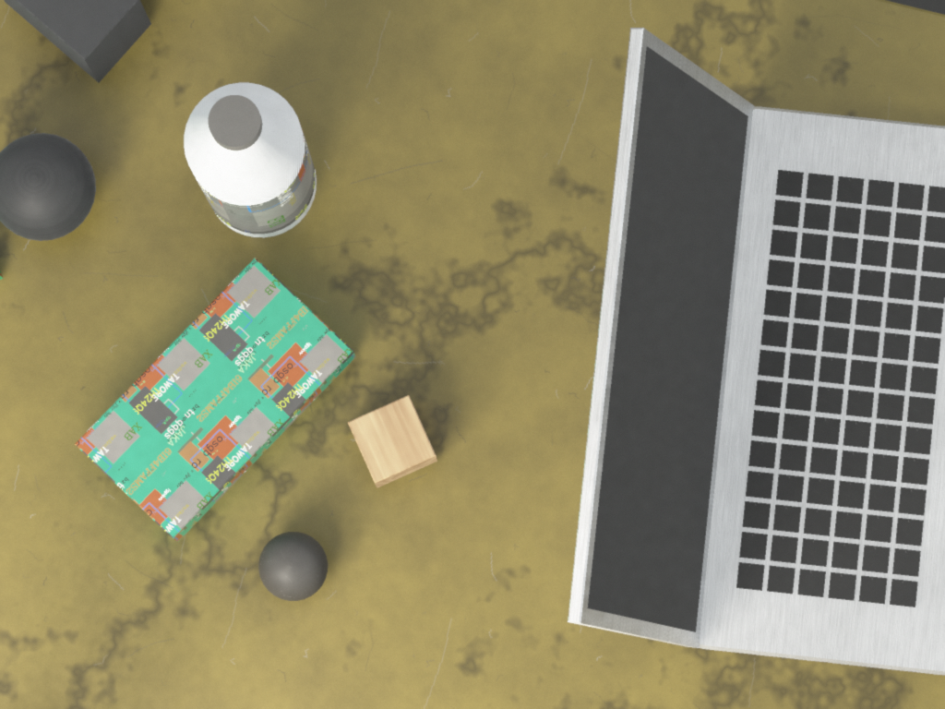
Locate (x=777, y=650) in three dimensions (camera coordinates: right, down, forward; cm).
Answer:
(18.8, 18.2, 208.4)

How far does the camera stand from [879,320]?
2.106 m

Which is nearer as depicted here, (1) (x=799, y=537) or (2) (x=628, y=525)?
(2) (x=628, y=525)

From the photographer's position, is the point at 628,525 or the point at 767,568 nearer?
the point at 628,525

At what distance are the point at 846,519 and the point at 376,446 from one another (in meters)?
0.295

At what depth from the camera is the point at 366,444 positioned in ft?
6.797

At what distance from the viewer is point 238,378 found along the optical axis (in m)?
2.082

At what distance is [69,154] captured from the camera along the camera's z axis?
2.081 metres

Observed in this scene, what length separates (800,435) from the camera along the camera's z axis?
6.884ft

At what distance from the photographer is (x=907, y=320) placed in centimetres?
210.6

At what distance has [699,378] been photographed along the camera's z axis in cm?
205.5

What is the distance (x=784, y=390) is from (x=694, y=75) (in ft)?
0.710

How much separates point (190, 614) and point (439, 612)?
155 millimetres

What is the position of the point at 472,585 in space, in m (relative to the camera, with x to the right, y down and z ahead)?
(0.000, 0.144, 2.102)

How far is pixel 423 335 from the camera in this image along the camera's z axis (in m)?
2.121

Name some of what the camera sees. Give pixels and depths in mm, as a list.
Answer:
- ball (293,566): 2062 mm
- box (216,400): 2081 mm

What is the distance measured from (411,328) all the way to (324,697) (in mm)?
236
